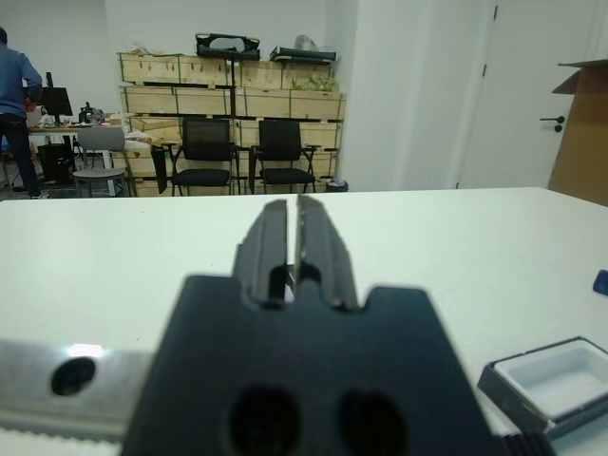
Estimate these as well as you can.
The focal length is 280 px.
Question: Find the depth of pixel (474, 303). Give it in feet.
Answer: 1.0 feet

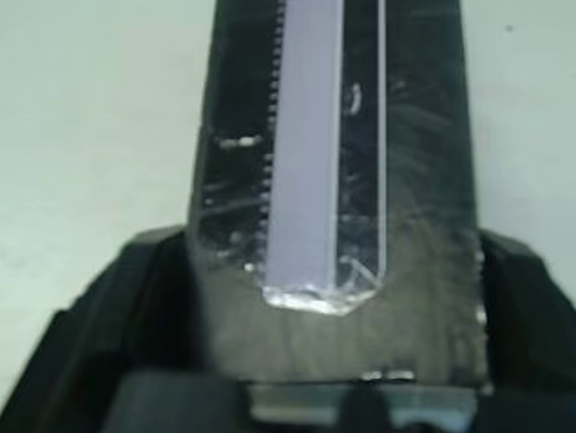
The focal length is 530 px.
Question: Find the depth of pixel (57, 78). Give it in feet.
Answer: 0.6 feet

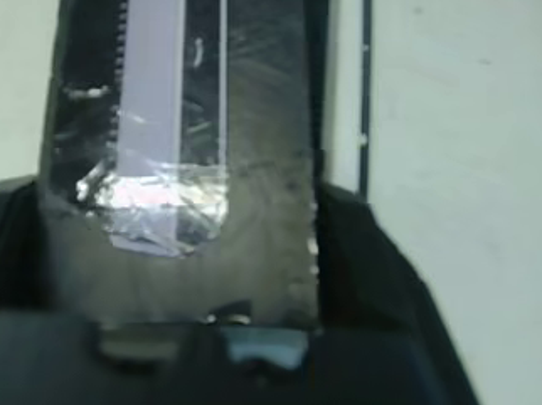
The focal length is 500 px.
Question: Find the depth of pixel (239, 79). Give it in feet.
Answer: 0.4 feet

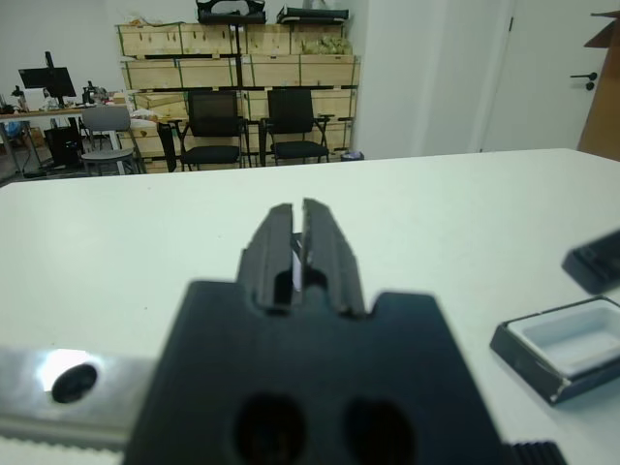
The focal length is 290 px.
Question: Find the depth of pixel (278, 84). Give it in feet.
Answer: 8.4 feet

